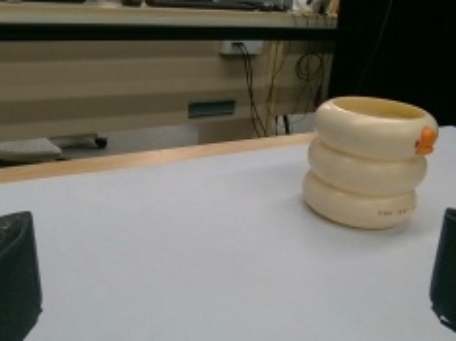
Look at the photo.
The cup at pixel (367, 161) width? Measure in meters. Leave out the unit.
0.097
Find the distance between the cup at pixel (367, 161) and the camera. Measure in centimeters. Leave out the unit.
34.4
